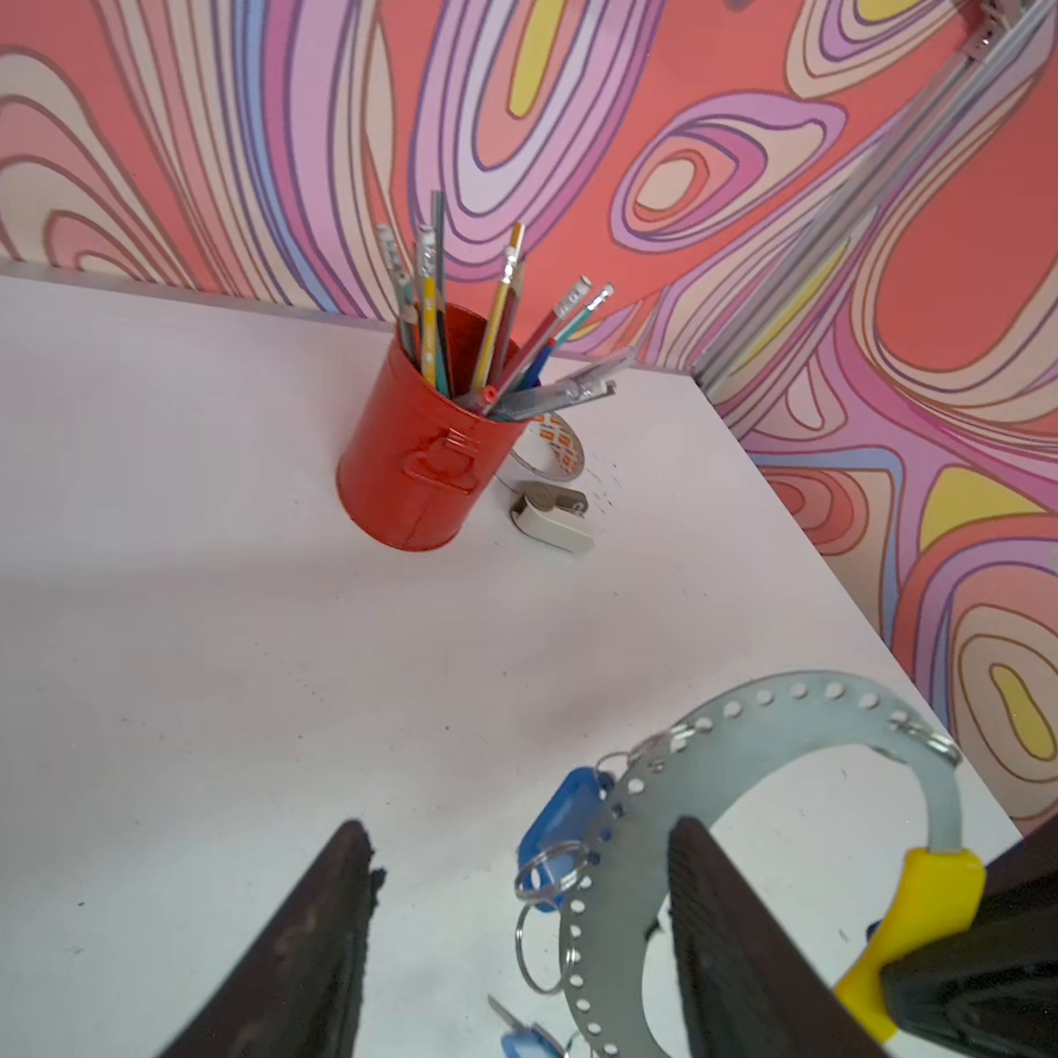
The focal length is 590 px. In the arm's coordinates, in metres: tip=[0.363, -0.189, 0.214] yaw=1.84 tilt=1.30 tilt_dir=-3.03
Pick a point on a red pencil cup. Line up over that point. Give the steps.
Red pencil cup: pixel (420, 477)
Spot straight below the gripper: (244, 1034)
Gap right in the image ≈ 0.010 m
Gap up in the image ≈ 0.222 m
Image right, in the arm's axes = (cos(yaw), sin(yaw)) = (cos(1.84), sin(1.84)) = (-0.266, 0.964)
Image up, in the arm's axes = (-sin(yaw), cos(yaw)) = (-0.964, -0.266)
Move = gap right · image right + gap up · image up = 0.010 · (-0.266, 0.964) + 0.222 · (-0.964, -0.266) = (-0.217, -0.049) m
Goal = tip + move = (0.363, -0.189) + (-0.217, -0.049) = (0.146, -0.238) m
Length of the move = √((-0.217)² + (-0.049)²) = 0.222 m
Lined up before the move (within 0.02 m)? 0.222 ≥ 0.02, so no
